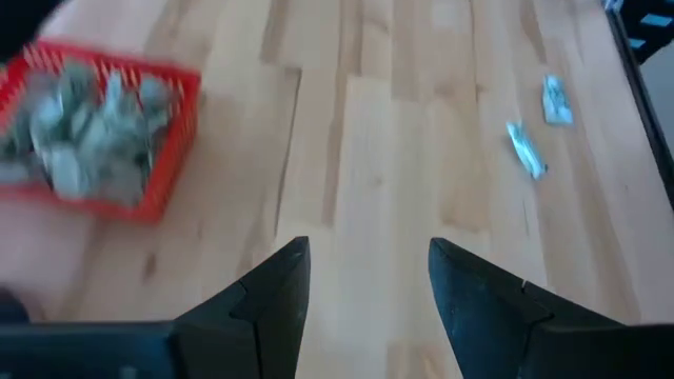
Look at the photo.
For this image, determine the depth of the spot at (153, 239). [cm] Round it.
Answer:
I'd estimate 25 cm.
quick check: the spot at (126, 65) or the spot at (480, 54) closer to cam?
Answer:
Closer: the spot at (126, 65)
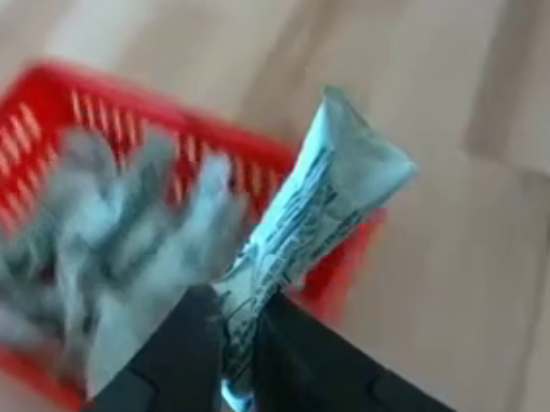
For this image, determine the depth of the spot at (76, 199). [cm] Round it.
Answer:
I'd estimate 24 cm.
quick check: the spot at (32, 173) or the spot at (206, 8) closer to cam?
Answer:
Closer: the spot at (32, 173)
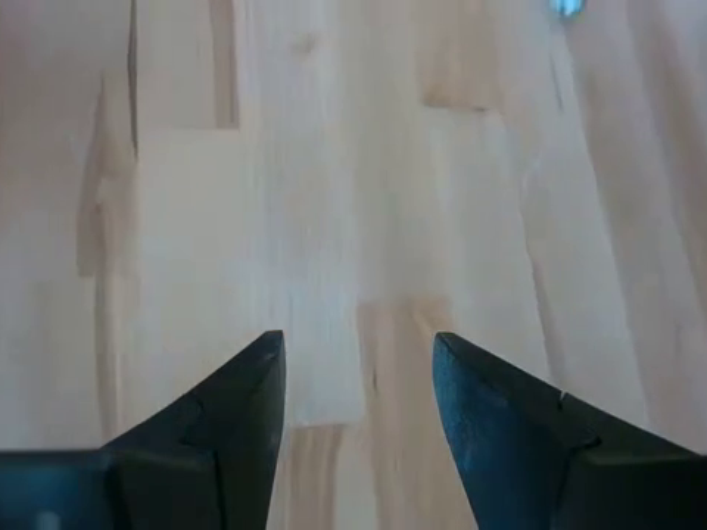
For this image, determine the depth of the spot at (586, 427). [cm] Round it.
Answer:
I'd estimate 7 cm.
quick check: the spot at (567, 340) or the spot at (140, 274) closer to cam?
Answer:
Closer: the spot at (140, 274)
